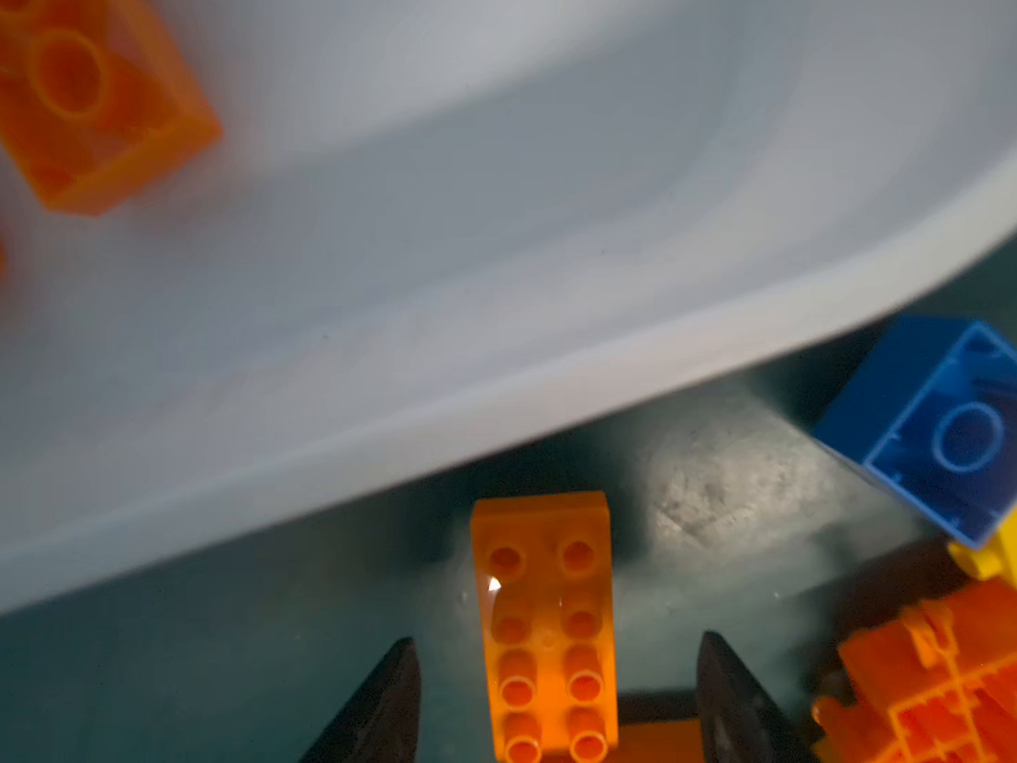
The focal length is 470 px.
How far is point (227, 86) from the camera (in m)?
0.094
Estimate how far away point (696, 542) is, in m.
0.118
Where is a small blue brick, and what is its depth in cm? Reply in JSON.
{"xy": [952, 421], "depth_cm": 9.5}
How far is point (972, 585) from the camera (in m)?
0.117
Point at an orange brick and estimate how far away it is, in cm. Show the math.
Location: (539, 538)
Edges: (483, 633), (613, 626)
Apparent size = sqrt((613 - 483)^2 + (633 - 626)^2) = 130 px
Real size ≈ 3.1 cm
Depth = focal length * real size / apparent size = 470 * 3.1 / 130 = 11.2 cm
